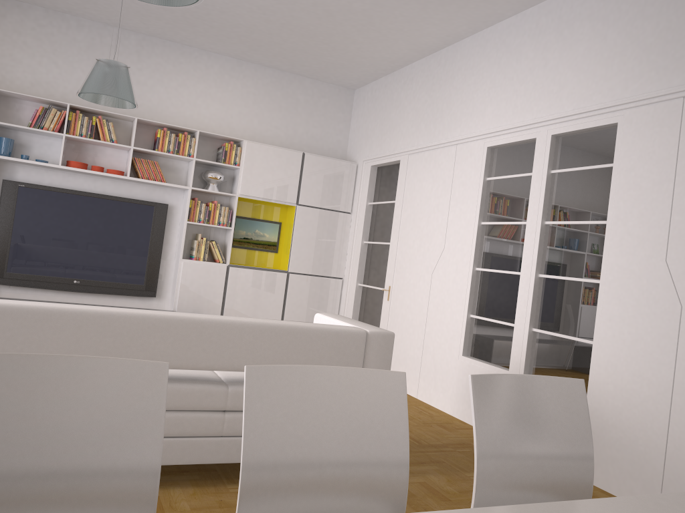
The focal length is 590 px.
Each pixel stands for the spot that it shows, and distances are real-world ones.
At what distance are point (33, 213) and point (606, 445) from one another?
5.69m

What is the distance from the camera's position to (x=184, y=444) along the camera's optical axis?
115 inches

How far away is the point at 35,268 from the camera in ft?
20.3

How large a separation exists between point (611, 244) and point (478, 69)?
7.55 ft

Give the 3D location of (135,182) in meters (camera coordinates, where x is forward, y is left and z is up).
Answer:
(6.67, 2.33, 0.69)

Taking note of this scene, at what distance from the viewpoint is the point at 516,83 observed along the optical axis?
495 cm

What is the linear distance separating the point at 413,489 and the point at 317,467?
6.62 ft

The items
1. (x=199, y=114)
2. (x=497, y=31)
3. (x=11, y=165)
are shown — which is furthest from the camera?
(x=199, y=114)

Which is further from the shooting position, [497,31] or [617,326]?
[497,31]

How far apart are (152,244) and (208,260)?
2.24 ft

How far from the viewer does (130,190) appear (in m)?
6.66

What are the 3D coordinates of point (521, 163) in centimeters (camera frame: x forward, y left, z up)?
(484, -146, 66)

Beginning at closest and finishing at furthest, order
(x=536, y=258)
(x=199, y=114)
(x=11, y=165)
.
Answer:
(x=536, y=258) < (x=11, y=165) < (x=199, y=114)

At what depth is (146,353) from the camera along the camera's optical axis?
282 centimetres

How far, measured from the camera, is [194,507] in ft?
8.99

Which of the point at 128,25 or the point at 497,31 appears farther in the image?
the point at 128,25

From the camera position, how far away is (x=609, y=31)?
13.6 feet

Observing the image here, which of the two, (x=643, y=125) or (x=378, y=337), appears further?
(x=643, y=125)

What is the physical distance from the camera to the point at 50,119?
6.09 m

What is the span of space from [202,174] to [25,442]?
19.5 feet

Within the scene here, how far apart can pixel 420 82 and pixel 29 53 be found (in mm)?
4158

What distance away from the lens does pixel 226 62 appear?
7162mm

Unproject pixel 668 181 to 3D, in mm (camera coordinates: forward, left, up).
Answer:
(3579, -1968, 379)
